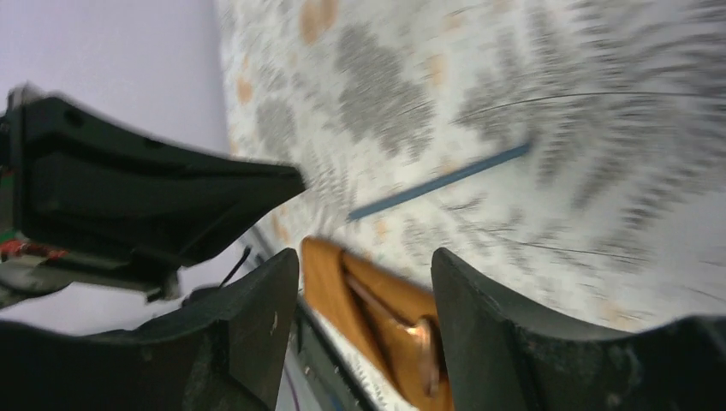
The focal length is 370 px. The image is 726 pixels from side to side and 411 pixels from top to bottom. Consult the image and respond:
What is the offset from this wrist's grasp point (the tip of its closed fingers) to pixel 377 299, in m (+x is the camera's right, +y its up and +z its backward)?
(0.010, -0.054, -0.150)

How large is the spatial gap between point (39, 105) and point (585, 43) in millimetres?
215

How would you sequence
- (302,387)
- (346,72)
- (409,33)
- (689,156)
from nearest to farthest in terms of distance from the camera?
1. (689,156)
2. (409,33)
3. (346,72)
4. (302,387)

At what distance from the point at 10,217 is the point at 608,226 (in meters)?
0.224

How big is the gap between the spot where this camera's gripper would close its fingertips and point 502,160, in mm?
89

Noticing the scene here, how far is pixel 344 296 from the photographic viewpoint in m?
0.329

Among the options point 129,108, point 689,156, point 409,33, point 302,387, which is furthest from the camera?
point 129,108

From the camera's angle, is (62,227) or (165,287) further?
(165,287)

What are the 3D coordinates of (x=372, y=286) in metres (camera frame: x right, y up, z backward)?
(0.005, -0.063, -0.304)

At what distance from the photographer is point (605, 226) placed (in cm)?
14.9

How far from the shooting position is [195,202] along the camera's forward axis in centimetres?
17.4

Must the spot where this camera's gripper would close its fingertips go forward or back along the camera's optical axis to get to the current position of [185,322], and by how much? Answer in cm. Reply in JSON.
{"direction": "back", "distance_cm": 7.3}

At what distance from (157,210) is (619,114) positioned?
0.191 metres

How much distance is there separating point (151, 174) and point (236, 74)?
0.467 metres

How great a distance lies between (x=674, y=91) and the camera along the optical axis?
0.122 m

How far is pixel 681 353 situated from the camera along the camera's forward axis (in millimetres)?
36

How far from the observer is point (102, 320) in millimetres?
782

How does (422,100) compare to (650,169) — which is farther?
(422,100)

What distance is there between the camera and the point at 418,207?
251mm

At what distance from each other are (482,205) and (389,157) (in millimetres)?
88

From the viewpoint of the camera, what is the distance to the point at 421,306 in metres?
0.253

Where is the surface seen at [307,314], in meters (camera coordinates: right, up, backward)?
(-0.082, -0.147, -0.519)

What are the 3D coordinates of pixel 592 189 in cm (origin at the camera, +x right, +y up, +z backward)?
(9.3, 0.8, -15.1)

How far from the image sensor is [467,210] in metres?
0.213

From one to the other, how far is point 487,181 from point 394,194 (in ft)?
0.292

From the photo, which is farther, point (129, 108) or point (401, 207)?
point (129, 108)

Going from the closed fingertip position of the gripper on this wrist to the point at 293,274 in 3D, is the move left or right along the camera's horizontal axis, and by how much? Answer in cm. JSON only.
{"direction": "left", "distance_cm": 2.7}
